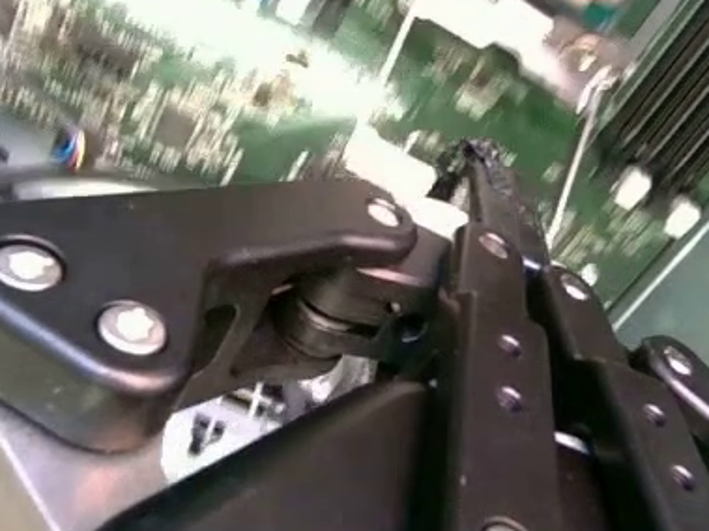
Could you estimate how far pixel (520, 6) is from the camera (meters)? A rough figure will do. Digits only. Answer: 0.21
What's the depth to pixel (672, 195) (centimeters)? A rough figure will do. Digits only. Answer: 23
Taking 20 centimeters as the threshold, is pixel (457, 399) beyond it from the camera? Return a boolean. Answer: false
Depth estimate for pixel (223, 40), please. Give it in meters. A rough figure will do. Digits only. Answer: 0.22
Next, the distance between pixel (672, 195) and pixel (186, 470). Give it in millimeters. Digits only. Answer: 165
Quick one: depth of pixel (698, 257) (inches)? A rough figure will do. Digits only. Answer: 9
